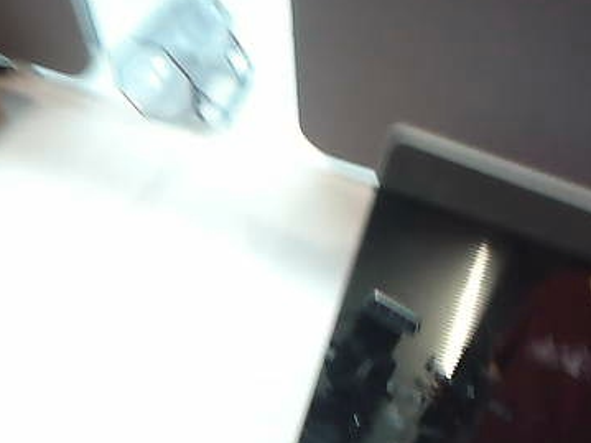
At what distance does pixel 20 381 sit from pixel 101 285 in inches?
3.65

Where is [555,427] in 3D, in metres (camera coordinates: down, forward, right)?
(0.097, 0.352, 0.122)

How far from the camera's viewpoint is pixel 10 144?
674 millimetres

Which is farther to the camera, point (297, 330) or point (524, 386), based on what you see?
point (297, 330)

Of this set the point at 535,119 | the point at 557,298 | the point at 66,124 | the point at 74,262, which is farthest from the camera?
the point at 66,124

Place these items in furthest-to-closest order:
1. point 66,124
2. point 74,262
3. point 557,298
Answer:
point 66,124 → point 74,262 → point 557,298

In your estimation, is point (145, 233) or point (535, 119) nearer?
point (535, 119)

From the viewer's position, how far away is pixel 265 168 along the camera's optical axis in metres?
0.638

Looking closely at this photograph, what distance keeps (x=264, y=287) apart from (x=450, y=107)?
0.181 meters

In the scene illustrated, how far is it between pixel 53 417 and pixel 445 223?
29.6cm

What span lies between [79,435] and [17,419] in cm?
4.6

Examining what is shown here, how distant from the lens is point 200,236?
58.9 centimetres

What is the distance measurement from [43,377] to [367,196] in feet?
0.935

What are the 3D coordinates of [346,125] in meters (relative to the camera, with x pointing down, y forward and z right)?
(-0.071, 0.570, 0.038)

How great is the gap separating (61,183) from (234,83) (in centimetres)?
18.0

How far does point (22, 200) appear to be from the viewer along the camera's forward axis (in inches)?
24.63

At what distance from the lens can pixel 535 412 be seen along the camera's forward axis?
355 millimetres

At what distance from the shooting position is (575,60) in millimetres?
441

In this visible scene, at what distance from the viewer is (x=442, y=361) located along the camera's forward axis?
1.220ft

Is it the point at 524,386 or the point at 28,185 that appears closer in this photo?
the point at 524,386

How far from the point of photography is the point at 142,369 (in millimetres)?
509

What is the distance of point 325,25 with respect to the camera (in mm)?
510

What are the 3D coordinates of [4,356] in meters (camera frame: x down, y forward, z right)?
(0.096, 0.521, -0.207)
